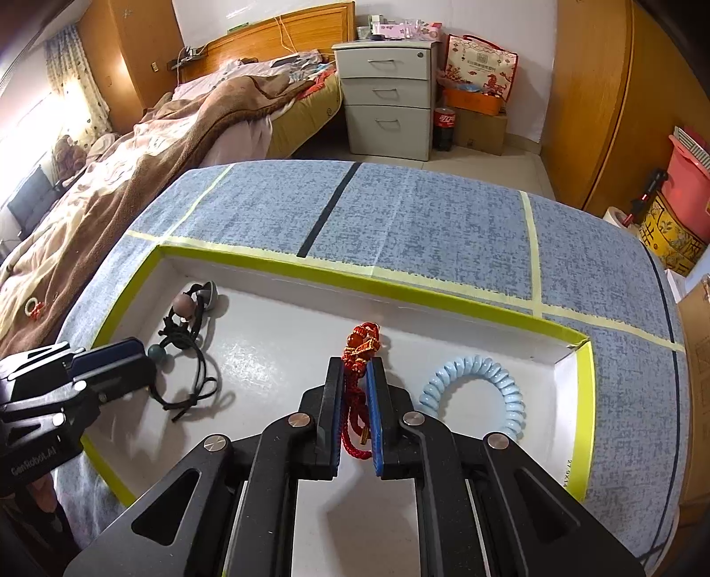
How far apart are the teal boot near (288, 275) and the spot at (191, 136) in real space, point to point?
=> no teal boot in this image
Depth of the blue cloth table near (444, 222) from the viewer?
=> 180mm
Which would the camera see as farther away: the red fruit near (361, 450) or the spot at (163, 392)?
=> can't see any red fruit
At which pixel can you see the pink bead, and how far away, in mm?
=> (184, 304), 149mm
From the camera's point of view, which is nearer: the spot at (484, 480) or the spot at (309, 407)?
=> the spot at (484, 480)
